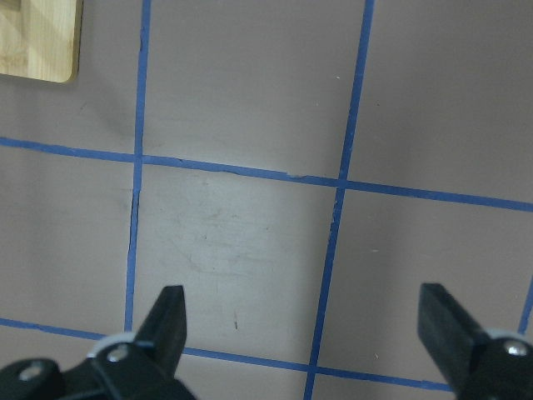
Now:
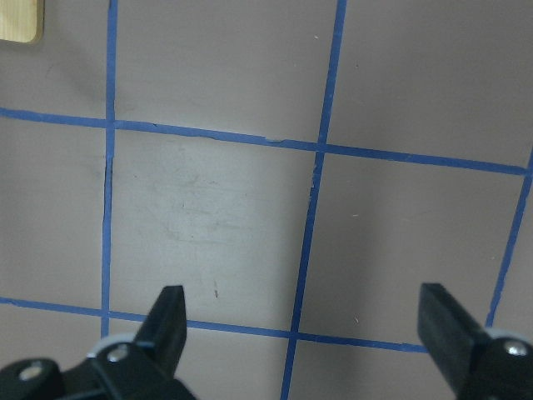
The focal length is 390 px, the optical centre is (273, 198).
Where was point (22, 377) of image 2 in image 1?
on the gripper
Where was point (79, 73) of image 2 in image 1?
[110, 111]
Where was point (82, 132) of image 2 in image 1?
[111, 166]
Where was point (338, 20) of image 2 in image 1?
[360, 61]
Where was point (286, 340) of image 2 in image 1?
[305, 373]
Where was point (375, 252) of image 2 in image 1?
[395, 287]
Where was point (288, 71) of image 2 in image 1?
[310, 110]
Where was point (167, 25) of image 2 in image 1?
[195, 66]
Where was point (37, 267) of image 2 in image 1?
[63, 295]
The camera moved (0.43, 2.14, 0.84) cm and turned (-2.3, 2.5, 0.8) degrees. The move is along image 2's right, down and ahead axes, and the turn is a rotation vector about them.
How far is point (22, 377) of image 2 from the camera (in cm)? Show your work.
Same point in image 1: it moves with the camera, so can't triangulate
Estimated depth ≈ 8.9 cm
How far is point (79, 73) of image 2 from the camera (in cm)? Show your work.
Same point in image 1: (110, 111)
Lens distortion: small
With the camera's turn undone = (110, 111) rotated by (2.3, -2.5, -0.8) degrees = (87, 95)
Parallax in y = 95 − 73 = 22 px
Pixels from centre = 95 − 198 = -103 px
Depth = (focal length × move down − pixels from centre × move ahead) / parallax = (390 × 2.14 − (-103) × 0.84) / 22 = (834.6 − (-86.52)) / 22 = 921.12 / 22 = 41.9 cm
